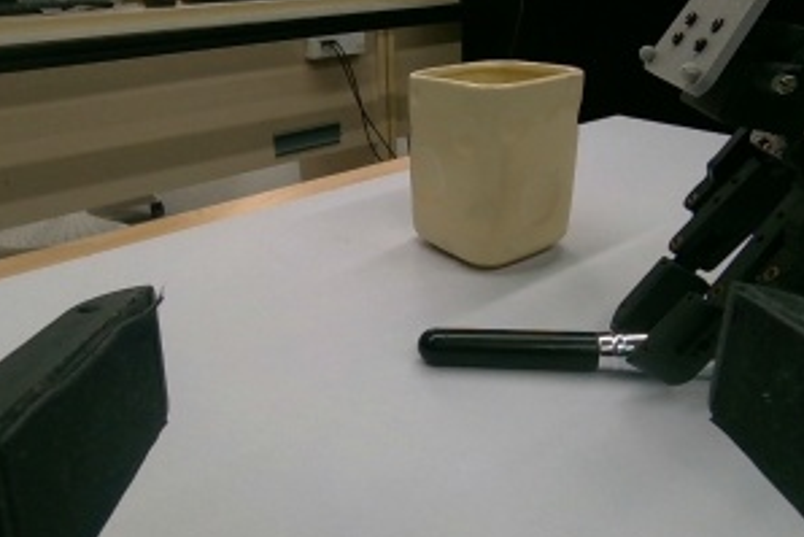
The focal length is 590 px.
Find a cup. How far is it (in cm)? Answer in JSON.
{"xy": [492, 109], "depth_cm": 30.6}
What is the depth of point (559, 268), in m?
0.35
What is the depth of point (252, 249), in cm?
40.4
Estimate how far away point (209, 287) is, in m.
0.35
